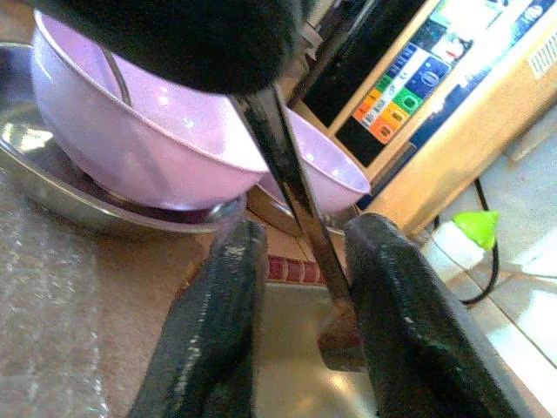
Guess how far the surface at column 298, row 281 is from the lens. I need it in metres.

0.274 metres

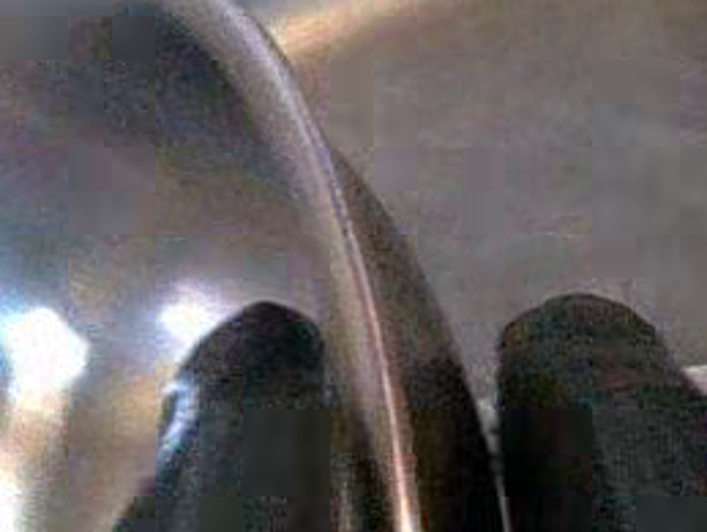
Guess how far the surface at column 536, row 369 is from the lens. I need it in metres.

0.081 metres

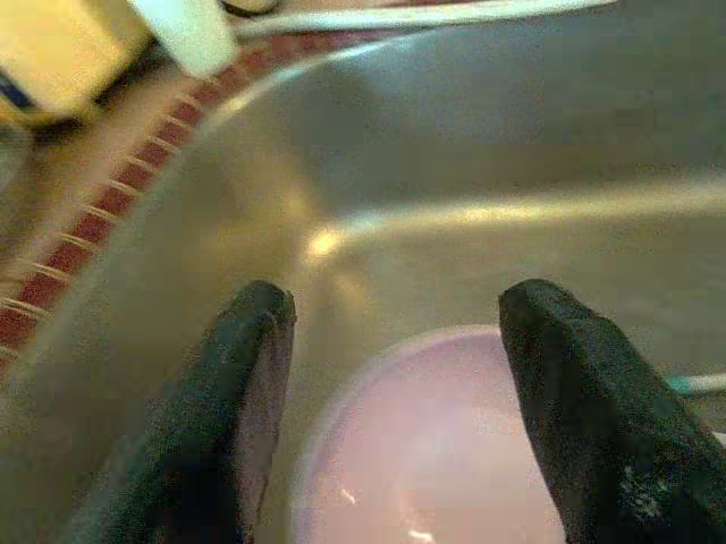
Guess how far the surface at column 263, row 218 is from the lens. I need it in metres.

0.309 metres

